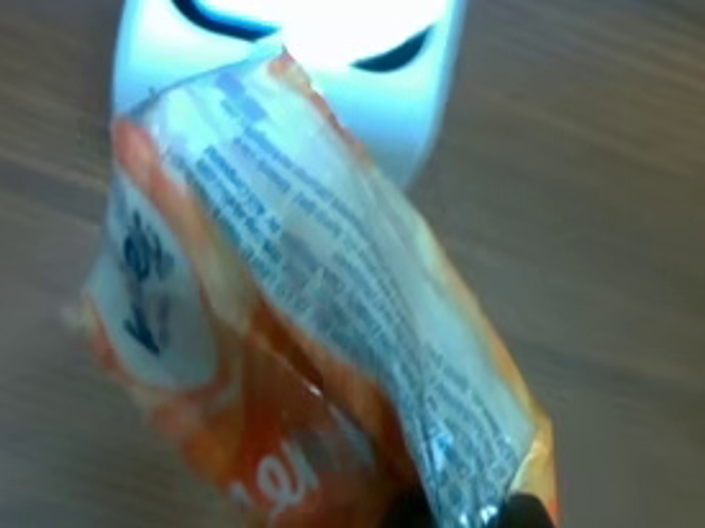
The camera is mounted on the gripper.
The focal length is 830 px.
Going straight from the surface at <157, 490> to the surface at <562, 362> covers 135 millimetres.
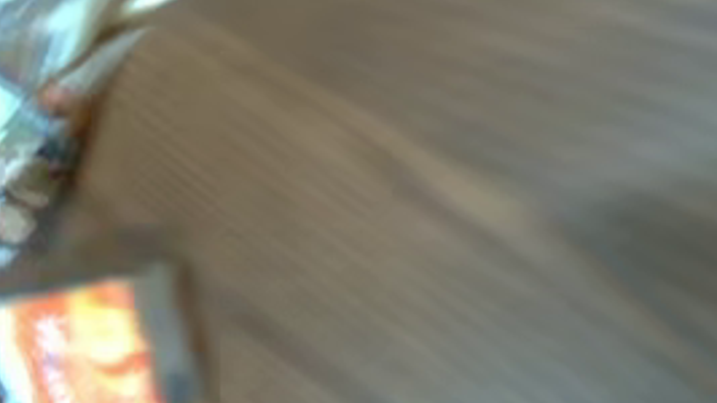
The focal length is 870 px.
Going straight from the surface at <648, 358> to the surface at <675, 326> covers 11 millimetres.
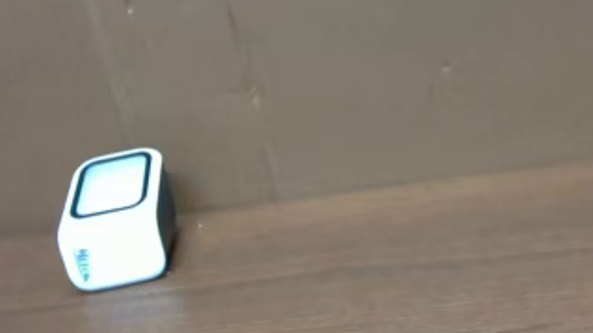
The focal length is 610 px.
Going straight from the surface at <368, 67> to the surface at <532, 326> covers 308 millimetres.
